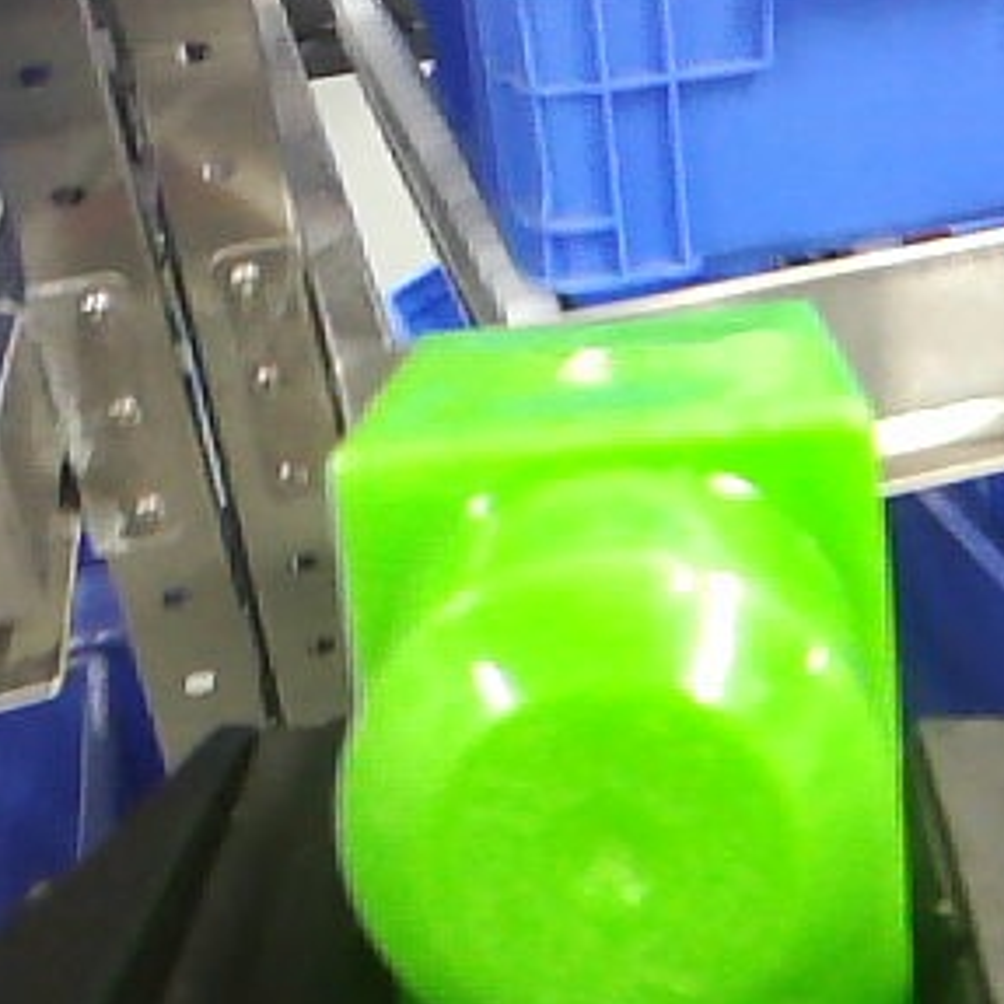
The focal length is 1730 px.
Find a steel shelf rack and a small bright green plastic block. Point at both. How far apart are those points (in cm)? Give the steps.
Steel shelf rack: pixel (110, 180), depth ≈ 66.0 cm
Small bright green plastic block: pixel (610, 631), depth ≈ 8.7 cm
Offset in the image plane ≈ 20.9 cm
Depth offset = 66.0 - 8.7 = 57.3 cm
Total distance = sqrt(offset in the image plane^2 + depth offset^2) = sqrt(20.9^2 + 57.3^2) = 61.0 cm
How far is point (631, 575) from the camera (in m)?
0.09
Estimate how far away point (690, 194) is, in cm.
67.1
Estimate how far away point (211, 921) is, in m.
0.09
